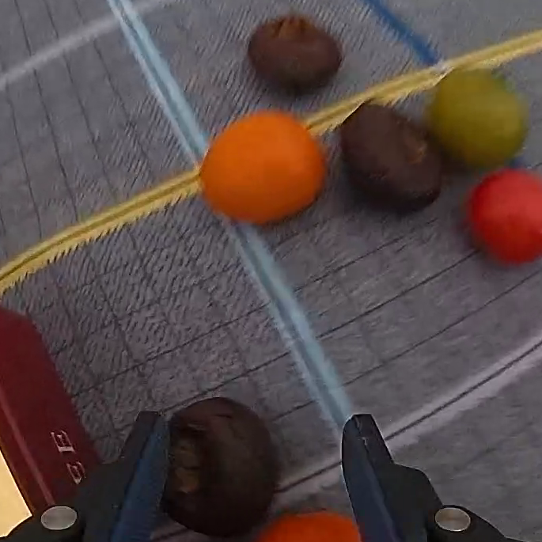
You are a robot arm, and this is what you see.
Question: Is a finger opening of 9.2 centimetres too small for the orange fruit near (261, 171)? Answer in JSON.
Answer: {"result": false}

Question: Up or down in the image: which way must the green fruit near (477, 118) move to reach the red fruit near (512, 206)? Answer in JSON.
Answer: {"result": "down"}

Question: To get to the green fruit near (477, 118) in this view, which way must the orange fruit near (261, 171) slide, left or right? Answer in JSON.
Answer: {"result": "right"}

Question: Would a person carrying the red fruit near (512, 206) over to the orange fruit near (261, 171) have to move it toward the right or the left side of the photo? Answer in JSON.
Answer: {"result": "left"}

